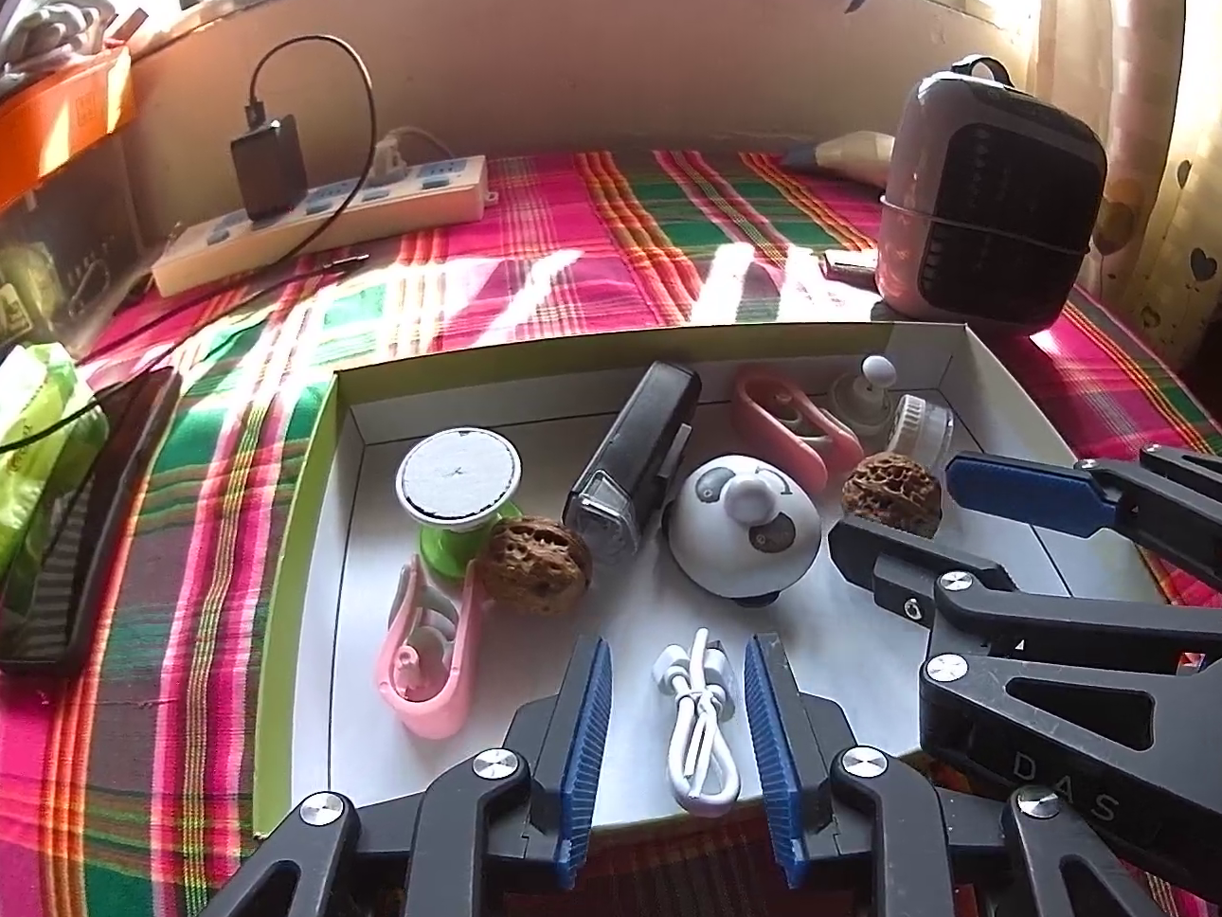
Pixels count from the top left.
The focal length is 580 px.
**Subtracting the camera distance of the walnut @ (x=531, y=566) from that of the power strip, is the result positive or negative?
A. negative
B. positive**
B

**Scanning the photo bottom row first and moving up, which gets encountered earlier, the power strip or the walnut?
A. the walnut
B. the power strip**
A

